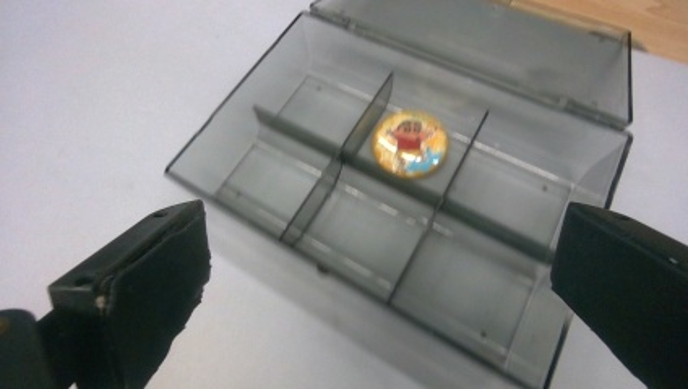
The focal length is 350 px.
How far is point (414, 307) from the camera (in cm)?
17.6
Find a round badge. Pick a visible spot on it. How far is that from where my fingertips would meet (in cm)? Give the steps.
Where the fingertips would meet: pixel (371, 214), depth ≈ 11.2 cm
Round badge: pixel (409, 138), depth ≈ 20.8 cm
Ahead = object depth − fingertip depth = 20.8 − 11.2 = 9.6 cm
Right of the fingertips ≈ 3.0 cm
Down from the fingertips ≈ -3.9 cm
Total distance = √(ahead² + right² + down²) = √(9.6² + 3.0² + (-3.9)²) = 10.8 cm
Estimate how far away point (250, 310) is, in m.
0.18
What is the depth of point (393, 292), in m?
0.17
